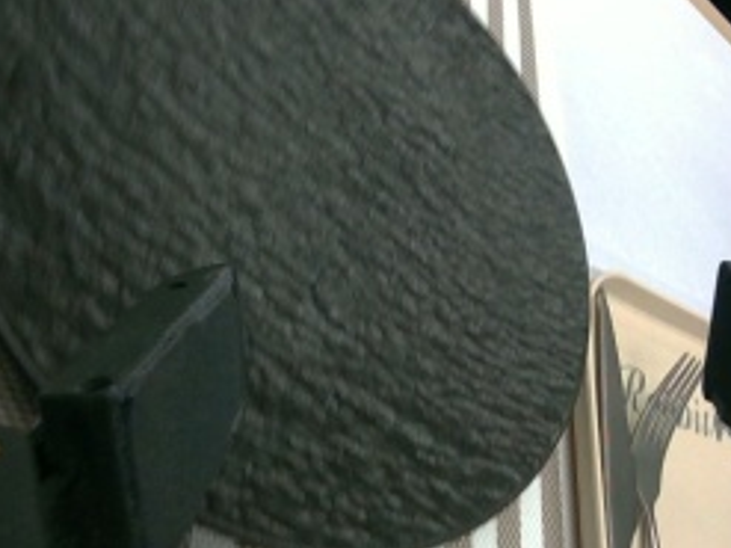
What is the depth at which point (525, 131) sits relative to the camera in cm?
25.4

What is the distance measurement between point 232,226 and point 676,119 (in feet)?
1.17

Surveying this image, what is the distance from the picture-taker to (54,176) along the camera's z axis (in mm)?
144

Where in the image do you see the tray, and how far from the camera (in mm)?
[688, 522], 270 mm

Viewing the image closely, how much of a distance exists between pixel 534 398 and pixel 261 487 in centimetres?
9.8

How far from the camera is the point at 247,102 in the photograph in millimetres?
189

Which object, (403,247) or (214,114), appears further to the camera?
(403,247)

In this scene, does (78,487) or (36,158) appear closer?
(78,487)

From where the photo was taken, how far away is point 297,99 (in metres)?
0.20

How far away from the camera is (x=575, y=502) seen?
235 millimetres

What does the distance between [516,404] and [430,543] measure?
5.7 cm

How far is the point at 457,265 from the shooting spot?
21.7 centimetres

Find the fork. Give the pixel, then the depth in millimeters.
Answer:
(658, 419), 281 millimeters

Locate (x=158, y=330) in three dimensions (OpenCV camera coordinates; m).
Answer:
(-0.024, 0.007, 0.079)

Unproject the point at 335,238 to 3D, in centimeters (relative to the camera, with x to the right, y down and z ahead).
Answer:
(-0.8, -1.1, 19.2)

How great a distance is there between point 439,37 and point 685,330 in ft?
0.65

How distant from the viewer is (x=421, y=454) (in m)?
0.18

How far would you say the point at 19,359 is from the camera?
12.3 cm

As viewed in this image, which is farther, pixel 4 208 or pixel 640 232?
pixel 640 232
